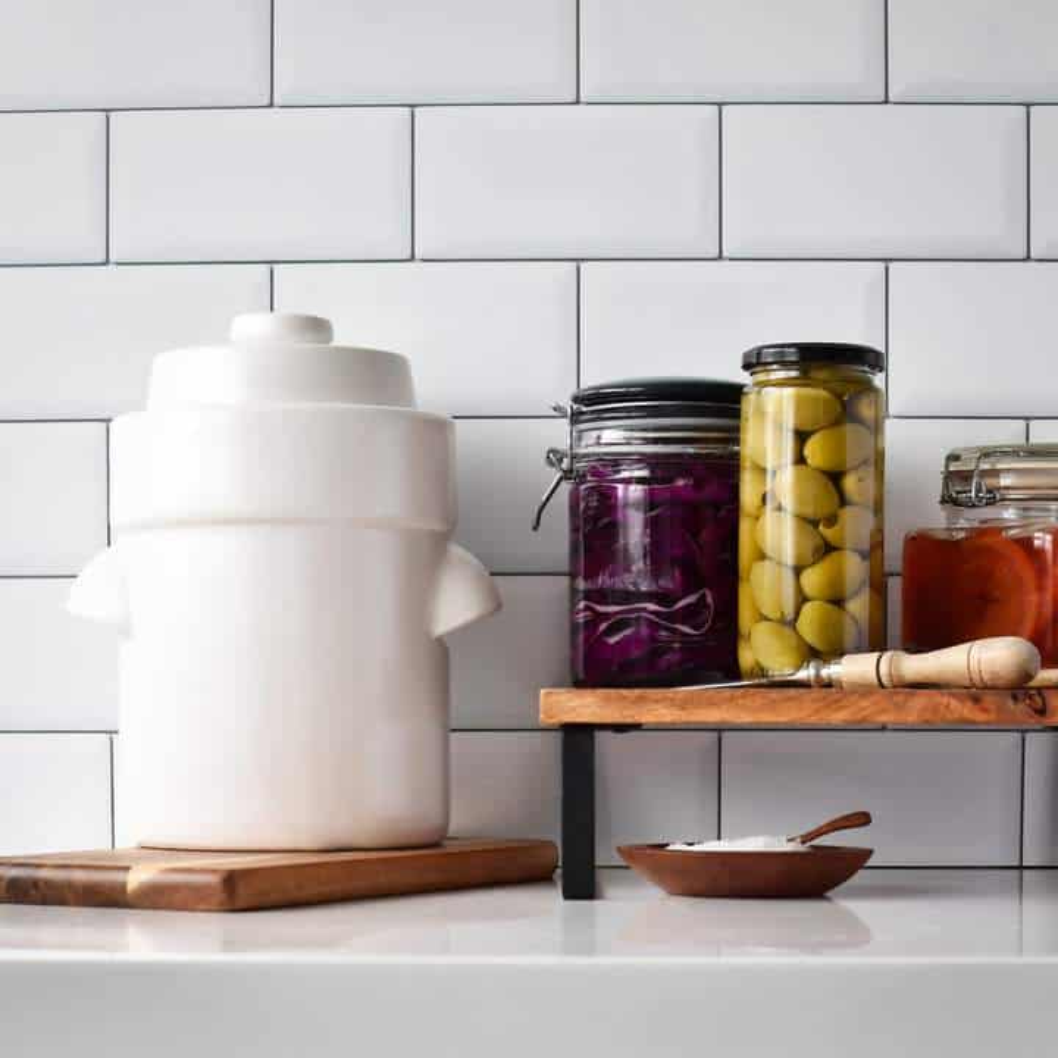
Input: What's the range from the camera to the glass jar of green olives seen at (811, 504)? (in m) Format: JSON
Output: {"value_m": 1.20}
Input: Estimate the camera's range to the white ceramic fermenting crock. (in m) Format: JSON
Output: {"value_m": 1.21}
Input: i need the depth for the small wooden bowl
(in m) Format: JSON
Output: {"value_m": 1.17}
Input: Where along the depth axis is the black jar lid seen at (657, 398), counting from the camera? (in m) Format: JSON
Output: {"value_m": 1.25}
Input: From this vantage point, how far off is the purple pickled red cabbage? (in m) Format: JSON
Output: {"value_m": 1.23}
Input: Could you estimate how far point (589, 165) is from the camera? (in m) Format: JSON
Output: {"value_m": 1.37}
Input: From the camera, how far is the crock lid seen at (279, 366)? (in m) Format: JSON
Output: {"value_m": 1.24}
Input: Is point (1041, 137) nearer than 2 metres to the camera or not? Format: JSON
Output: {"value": true}
